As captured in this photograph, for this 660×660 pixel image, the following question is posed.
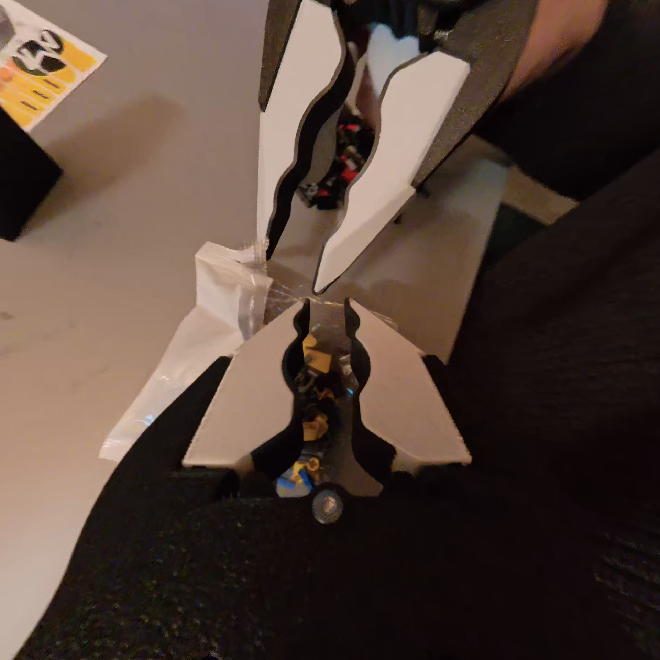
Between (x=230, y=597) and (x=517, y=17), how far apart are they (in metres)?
0.166

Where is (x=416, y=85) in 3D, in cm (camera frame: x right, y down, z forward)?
(3.2, -9.0, 10.2)

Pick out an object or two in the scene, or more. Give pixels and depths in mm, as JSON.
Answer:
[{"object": "printed yellow sheet", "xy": [39, 64], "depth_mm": 191}, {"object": "grey table", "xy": [107, 214], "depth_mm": 182}]

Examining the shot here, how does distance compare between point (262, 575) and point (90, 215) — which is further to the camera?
point (90, 215)

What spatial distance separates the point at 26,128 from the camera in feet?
0.595

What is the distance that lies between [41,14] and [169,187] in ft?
0.517

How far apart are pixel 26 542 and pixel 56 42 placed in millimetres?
321

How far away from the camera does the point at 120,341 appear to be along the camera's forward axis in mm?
169

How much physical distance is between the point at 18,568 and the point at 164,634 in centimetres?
18.6

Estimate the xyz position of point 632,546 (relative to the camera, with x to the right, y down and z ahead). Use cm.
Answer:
(11.6, 8.3, 10.6)

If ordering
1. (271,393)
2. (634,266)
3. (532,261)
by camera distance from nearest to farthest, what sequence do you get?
(271,393), (634,266), (532,261)

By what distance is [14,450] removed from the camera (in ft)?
0.486

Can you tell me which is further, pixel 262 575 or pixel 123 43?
pixel 123 43

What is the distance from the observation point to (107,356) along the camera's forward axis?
16.6cm

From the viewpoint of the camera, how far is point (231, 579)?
0.141 feet

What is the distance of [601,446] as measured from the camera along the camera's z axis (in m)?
0.120

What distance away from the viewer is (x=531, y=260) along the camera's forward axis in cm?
19.8

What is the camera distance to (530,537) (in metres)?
0.051
